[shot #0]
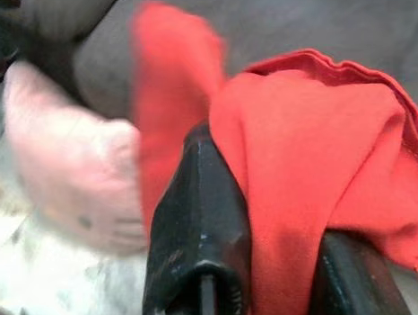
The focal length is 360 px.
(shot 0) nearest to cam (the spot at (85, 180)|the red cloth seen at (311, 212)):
the red cloth seen at (311, 212)
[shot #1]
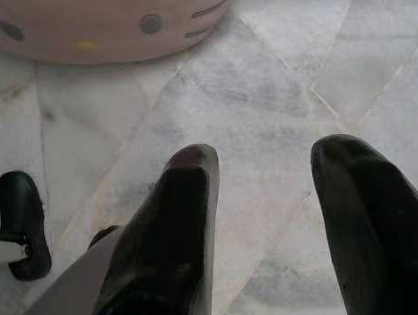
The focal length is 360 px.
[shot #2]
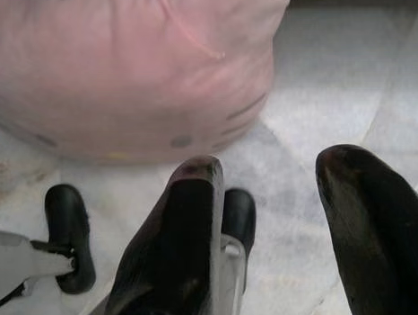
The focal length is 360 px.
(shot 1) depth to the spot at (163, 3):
0.47 meters
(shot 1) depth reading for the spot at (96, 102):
0.64 meters
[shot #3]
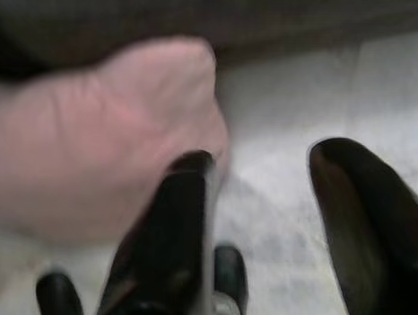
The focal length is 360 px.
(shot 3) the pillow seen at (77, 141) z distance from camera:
0.41 meters
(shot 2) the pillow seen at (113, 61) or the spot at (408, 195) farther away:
the pillow seen at (113, 61)
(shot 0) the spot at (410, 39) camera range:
0.50 meters
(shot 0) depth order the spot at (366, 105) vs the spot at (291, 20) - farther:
the spot at (291, 20)
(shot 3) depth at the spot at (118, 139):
0.42 meters
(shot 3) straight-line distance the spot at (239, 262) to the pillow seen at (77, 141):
0.36 meters
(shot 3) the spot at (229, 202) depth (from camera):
0.65 meters
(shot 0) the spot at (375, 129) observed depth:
0.06 meters
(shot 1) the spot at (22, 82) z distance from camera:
0.64 meters
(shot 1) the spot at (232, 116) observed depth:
0.63 meters
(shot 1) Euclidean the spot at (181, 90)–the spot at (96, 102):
0.15 meters
